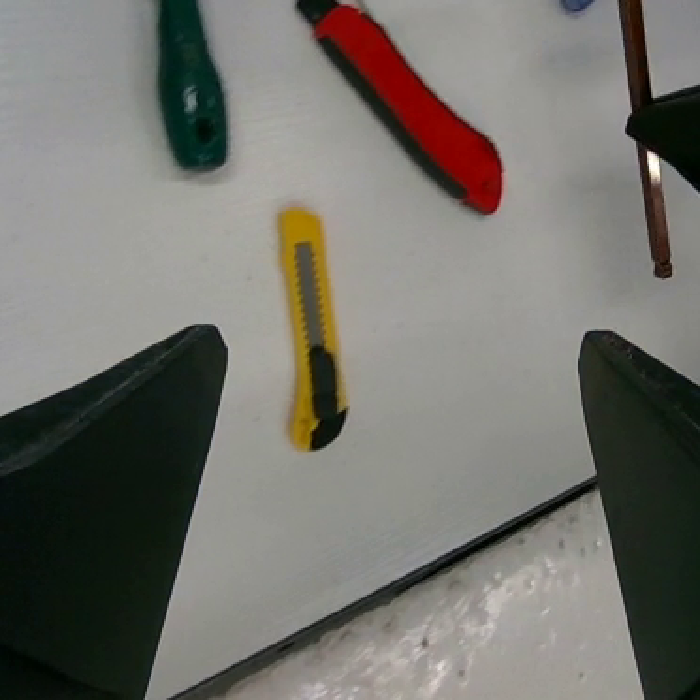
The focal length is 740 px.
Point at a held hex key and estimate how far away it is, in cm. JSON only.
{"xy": [638, 53], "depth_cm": 33.5}
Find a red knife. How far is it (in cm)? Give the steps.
Pixel: (409, 121)
Opposite edges: (379, 116), (420, 77)
Apparent size = sqrt((420 - 379)**2 + (116 - 77)**2) = 57 px
Physical size ~ 3.1 cm
Depth = focal length * physical size / apparent size = 740 * 3.1 / 57 = 40.2 cm
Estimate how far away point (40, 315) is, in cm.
32.8
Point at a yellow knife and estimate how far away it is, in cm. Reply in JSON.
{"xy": [311, 328], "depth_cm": 38.6}
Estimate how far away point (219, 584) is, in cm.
37.1
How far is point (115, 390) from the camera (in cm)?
10.6
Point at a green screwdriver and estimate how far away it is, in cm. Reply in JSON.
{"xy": [187, 89], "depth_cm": 33.3}
